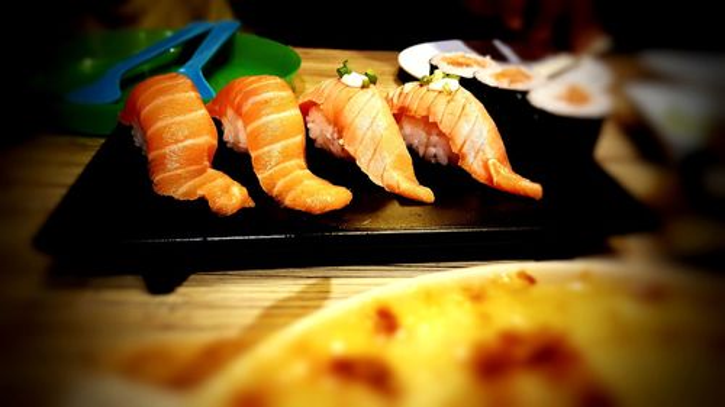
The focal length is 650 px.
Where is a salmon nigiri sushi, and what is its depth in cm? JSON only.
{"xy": [456, 132], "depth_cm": 28.8}
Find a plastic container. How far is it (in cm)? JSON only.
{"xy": [132, 41], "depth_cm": 38.4}
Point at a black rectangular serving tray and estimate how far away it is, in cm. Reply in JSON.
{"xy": [340, 235], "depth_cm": 24.4}
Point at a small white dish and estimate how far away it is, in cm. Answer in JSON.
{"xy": [425, 54], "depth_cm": 40.7}
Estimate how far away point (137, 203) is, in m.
0.250
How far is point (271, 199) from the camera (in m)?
0.260
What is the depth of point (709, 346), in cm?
17.9
